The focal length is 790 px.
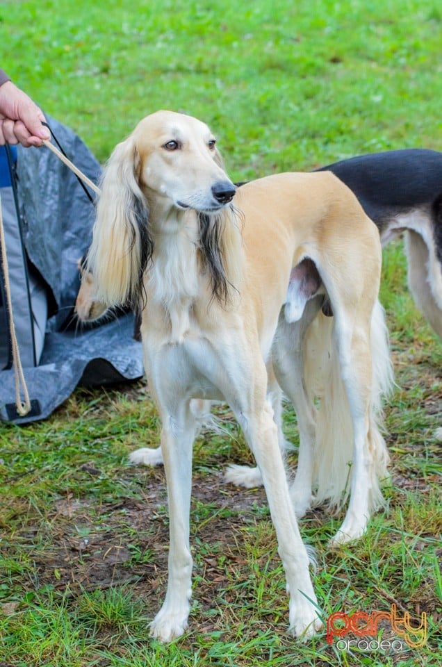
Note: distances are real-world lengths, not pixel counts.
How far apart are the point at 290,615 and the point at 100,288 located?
1.14m

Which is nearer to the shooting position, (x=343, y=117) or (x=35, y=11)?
(x=343, y=117)

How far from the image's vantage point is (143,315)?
239 centimetres

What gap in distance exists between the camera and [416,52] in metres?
8.70

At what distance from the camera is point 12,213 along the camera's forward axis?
13.8 feet

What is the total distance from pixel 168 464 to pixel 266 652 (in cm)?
62

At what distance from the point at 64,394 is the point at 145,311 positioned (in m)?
1.79

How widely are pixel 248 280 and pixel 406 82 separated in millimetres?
6113

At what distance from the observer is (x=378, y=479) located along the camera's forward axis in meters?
3.05

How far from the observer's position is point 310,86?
25.4 ft

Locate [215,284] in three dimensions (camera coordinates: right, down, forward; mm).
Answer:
(-15, -144, 2336)

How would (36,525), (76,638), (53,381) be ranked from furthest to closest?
(53,381)
(36,525)
(76,638)

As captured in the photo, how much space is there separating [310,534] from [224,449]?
0.77 m

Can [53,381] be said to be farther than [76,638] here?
Yes

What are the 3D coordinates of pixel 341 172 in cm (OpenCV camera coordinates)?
(51, -69, 339)

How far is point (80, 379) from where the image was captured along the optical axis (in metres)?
4.16

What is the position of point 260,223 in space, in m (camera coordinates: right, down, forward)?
(0.14, -0.38, 2.74)

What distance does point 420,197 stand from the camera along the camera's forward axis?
337 cm

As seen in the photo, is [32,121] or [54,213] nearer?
[32,121]

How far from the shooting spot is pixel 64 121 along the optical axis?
7.39 m

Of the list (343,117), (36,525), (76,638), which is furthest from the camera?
(343,117)

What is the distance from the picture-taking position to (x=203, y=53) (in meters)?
9.01

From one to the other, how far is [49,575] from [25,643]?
1.37ft
